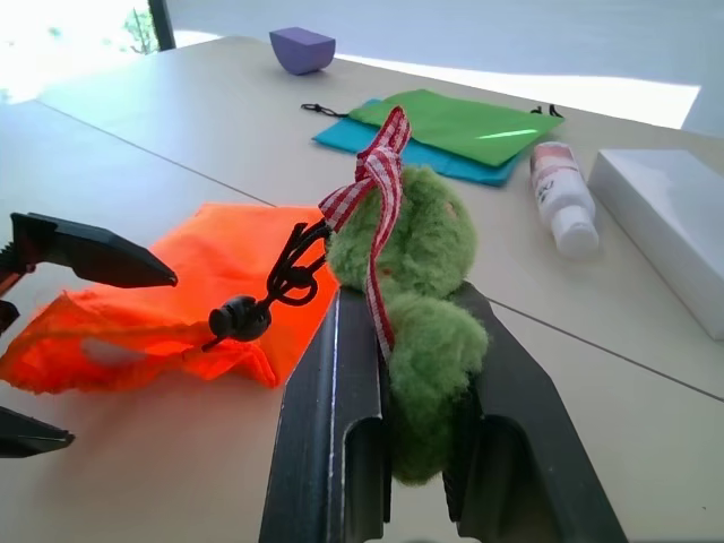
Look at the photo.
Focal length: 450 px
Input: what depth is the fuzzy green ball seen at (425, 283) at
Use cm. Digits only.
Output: 7.6
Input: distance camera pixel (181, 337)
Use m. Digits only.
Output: 0.205
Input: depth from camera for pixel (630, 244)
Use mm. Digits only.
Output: 333
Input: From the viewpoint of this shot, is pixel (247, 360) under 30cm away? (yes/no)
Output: yes
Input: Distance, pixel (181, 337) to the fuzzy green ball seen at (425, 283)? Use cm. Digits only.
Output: 16.0
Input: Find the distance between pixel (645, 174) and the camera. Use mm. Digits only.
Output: 353
